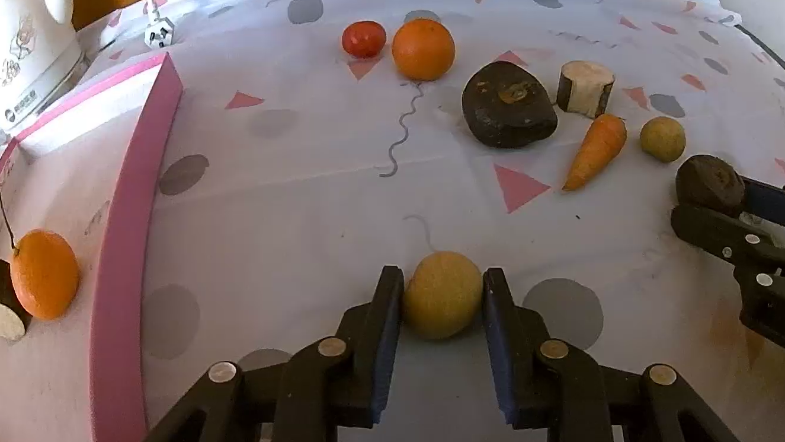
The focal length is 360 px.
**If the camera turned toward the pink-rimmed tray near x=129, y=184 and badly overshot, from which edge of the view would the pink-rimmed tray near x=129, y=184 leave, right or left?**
right

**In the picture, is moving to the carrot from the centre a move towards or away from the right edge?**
towards

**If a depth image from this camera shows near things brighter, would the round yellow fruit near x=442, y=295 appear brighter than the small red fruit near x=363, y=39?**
yes

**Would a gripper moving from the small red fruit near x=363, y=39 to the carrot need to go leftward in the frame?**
no

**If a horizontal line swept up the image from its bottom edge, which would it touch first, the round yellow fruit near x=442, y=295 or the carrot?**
the round yellow fruit

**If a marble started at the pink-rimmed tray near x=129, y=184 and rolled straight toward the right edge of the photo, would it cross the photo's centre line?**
yes

